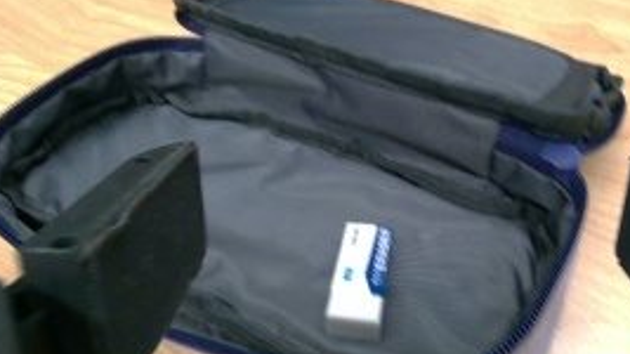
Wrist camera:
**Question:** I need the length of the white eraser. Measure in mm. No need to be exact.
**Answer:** Around 41 mm.

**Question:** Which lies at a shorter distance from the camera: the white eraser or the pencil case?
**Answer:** The white eraser.

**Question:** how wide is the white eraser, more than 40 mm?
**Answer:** No.

